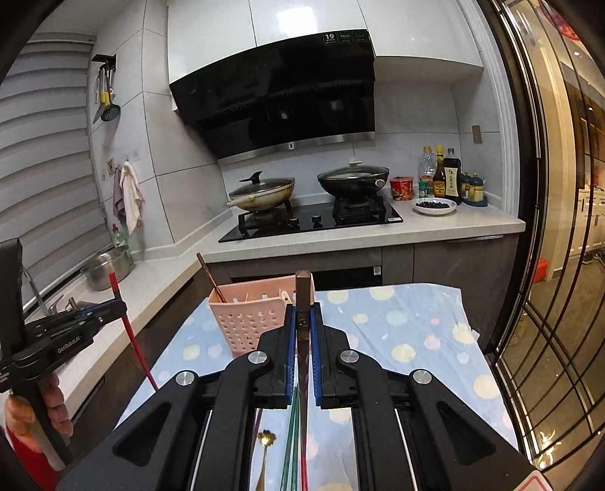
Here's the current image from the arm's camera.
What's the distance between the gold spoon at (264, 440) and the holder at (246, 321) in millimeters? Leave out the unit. 203
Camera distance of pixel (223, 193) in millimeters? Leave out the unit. 1331
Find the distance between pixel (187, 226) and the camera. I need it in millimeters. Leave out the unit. 985
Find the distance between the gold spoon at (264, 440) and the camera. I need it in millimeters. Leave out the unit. 257
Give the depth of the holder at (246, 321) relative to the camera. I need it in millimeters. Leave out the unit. 383
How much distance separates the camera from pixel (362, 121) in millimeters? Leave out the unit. 996
